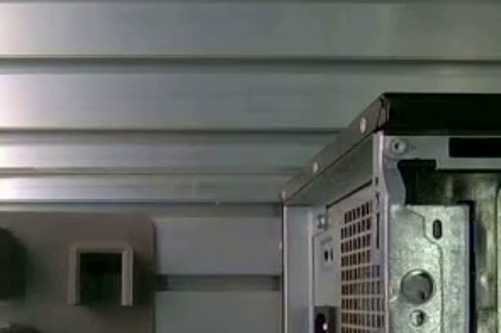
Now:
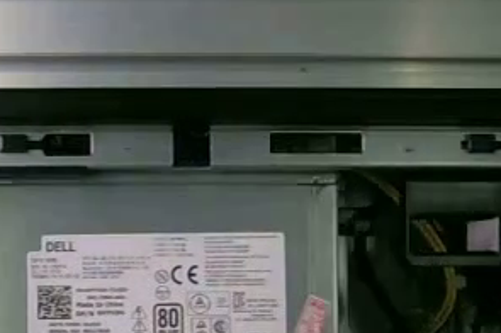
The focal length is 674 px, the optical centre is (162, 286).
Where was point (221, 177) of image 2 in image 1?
out of view
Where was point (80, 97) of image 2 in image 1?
out of view
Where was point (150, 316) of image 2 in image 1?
out of view
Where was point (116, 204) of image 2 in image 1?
out of view
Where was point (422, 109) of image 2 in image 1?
out of view
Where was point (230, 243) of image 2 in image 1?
out of view
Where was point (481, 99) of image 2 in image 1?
out of view
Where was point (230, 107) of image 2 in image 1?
out of view
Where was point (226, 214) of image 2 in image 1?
out of view
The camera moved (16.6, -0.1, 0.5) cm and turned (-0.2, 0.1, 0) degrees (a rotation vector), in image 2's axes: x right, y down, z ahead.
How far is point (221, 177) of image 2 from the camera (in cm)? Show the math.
Match in image 1: out of view, so can't triangulate
Estimated depth ≈ 20.2 cm
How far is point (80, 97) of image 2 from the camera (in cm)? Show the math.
Match in image 1: out of view, so can't triangulate
Estimated depth ≈ 19.1 cm
